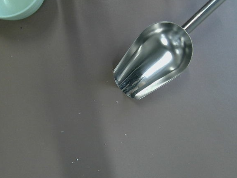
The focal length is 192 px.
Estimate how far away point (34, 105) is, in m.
0.366
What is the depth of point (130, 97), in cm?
35.8
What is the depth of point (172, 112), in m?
0.356
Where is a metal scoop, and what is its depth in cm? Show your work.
Location: (155, 60)
Edges: (158, 22), (192, 56)
Size in pixels = √((192 - 158)² + (56 - 22)²) = 48 px
True size ≈ 8.0 cm
Depth = focal length × true size / size in pixels = 192 × 8.0 / 48 = 32.0 cm
